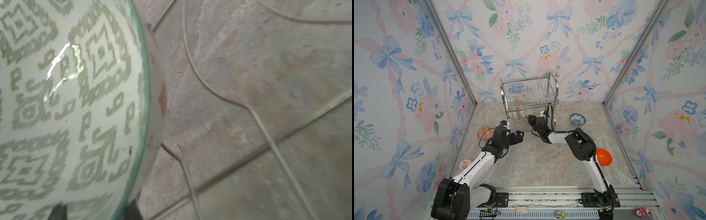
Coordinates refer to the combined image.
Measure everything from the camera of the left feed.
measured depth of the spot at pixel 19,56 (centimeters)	13.3
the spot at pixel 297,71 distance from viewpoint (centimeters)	14.7
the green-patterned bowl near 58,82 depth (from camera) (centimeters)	13.7
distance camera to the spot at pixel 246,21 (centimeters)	17.0
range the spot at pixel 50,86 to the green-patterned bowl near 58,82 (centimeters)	0.6
